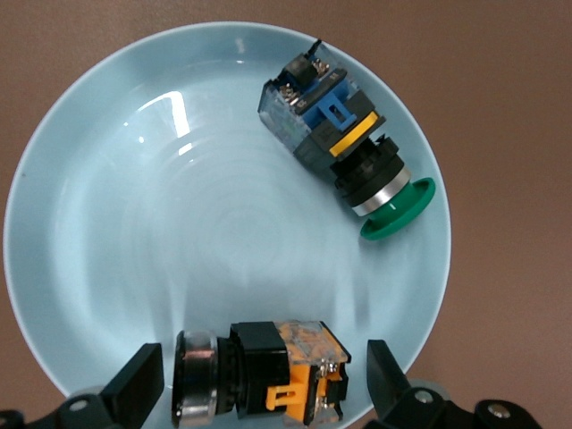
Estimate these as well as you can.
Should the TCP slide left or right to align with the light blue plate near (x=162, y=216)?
left
